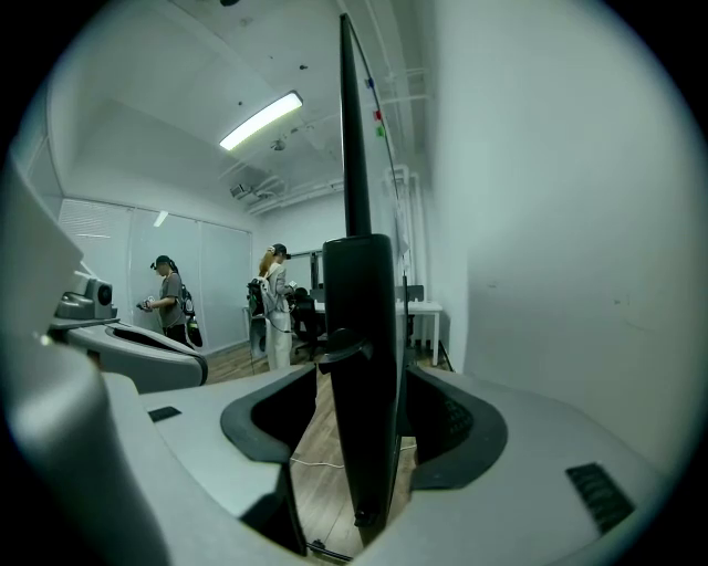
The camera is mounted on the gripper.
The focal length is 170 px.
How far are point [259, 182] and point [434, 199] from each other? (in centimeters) approximately 363.0 centimeters
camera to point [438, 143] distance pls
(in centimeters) approximately 148.9 centimeters
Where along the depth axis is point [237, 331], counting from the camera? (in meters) approximately 2.815 meters
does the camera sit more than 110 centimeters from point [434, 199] yes
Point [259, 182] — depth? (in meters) approximately 3.118 meters
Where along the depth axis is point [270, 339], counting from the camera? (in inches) approximately 68.7 inches
